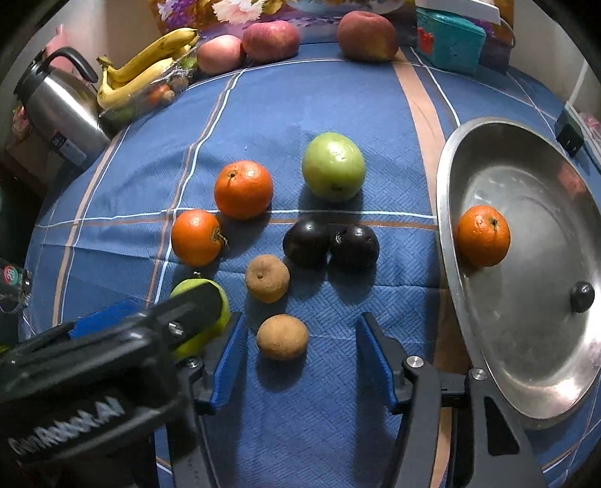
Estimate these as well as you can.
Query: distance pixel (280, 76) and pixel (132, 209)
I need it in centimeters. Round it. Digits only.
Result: 22
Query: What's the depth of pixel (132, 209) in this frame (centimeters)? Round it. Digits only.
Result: 19
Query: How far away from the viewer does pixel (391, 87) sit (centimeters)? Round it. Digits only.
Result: 18
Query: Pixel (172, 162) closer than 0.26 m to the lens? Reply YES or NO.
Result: YES
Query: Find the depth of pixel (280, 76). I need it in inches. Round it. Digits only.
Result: 9
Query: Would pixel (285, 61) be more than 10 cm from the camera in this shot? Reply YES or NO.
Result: YES
